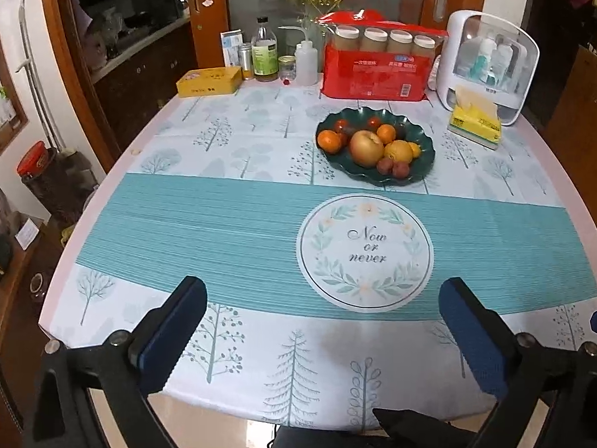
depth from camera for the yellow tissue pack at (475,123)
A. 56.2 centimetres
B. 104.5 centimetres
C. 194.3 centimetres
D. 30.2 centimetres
A.
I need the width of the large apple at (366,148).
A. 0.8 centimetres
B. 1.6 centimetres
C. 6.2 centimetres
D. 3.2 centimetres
C.
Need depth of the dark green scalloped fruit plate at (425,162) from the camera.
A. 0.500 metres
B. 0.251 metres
A.
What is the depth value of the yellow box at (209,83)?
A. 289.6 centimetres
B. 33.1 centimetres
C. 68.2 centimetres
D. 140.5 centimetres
C.
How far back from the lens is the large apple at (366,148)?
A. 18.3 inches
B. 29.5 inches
A.
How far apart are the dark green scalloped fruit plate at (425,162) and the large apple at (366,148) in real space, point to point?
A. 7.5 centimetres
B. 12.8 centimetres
B.
